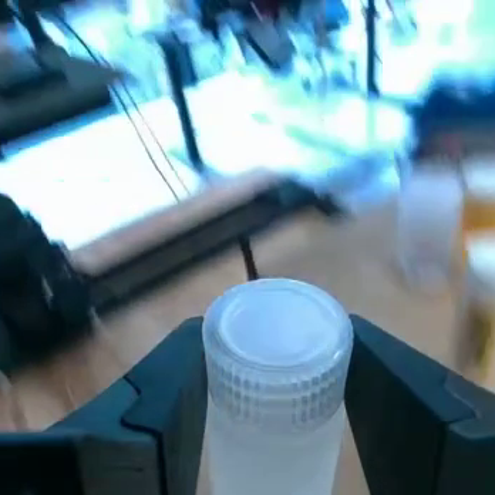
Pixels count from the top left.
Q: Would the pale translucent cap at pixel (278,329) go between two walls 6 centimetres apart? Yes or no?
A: Yes
